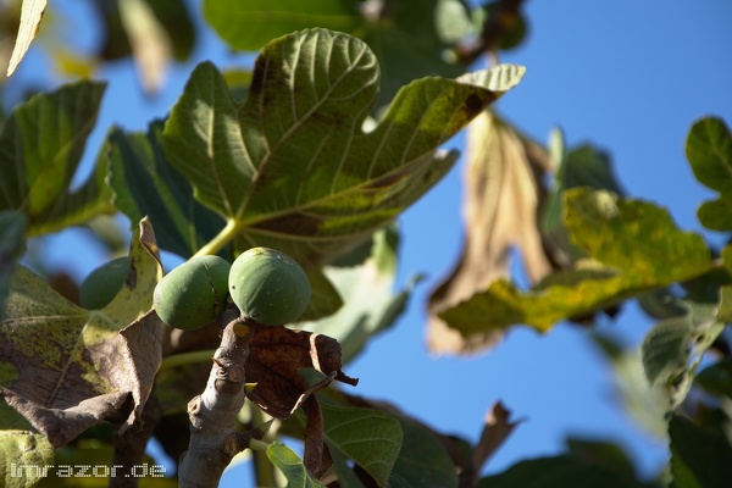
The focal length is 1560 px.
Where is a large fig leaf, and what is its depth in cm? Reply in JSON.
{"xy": [317, 142], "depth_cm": 71.5}
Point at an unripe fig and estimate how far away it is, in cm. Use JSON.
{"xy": [269, 287], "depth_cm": 58.8}
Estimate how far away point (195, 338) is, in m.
0.723
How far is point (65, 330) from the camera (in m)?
0.663
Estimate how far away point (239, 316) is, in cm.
60.2
